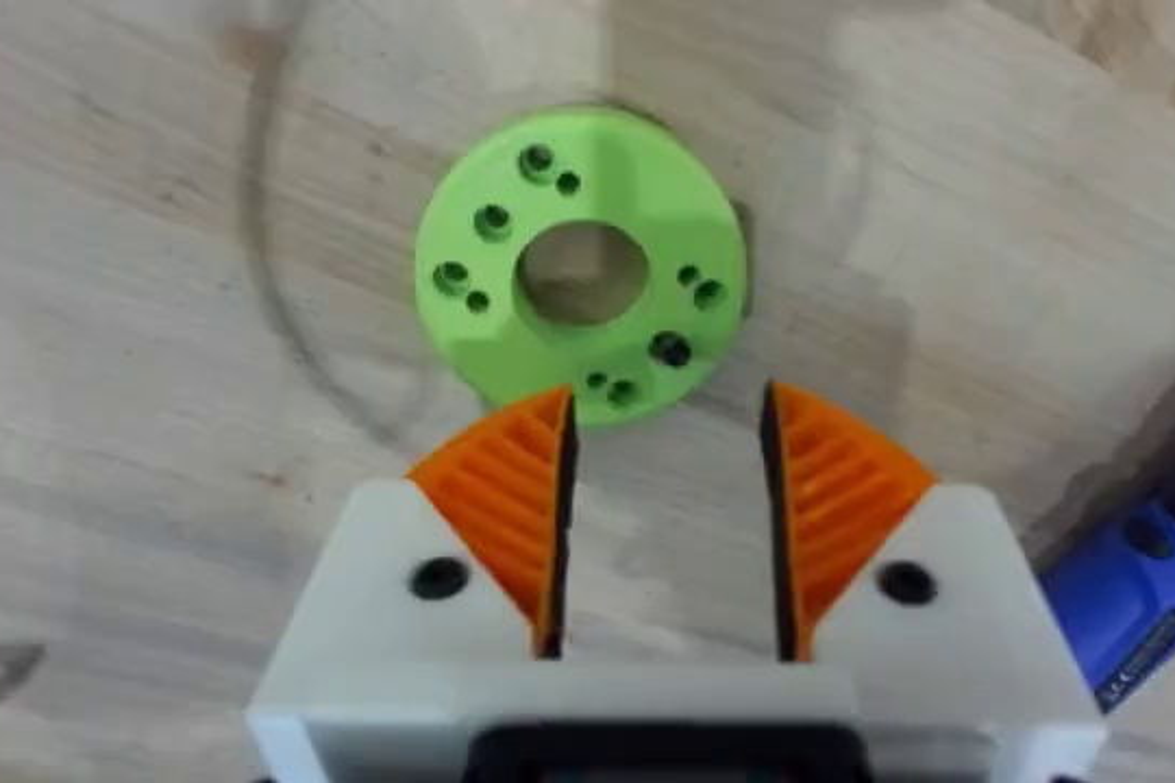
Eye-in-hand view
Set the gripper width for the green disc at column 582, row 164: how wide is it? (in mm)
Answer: About 87 millimeters.
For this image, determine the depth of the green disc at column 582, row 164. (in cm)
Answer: About 19.7 centimeters.
